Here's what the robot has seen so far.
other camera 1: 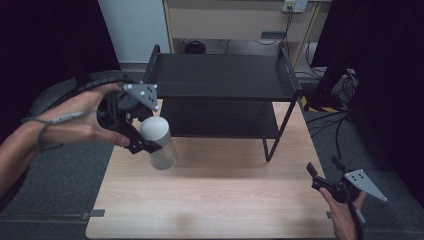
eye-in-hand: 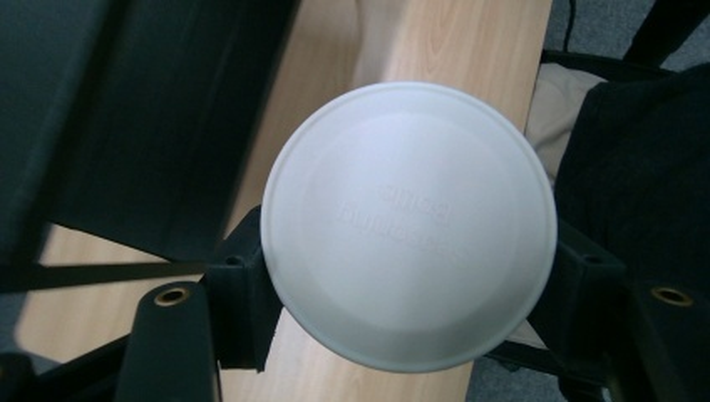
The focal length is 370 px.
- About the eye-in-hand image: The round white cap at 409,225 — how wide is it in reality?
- 6.4 cm
